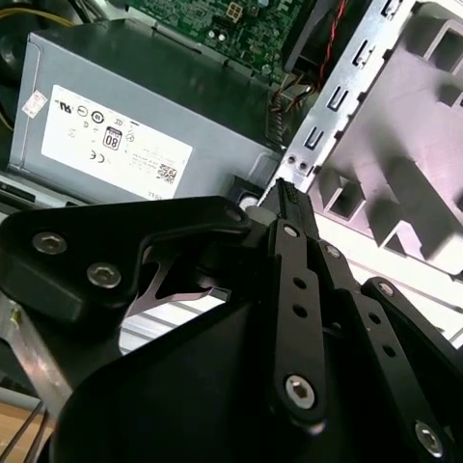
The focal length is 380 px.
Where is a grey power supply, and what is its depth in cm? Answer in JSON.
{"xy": [135, 125], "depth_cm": 20.5}
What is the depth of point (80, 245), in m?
0.080
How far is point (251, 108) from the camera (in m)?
0.257
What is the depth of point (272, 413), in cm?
6.1
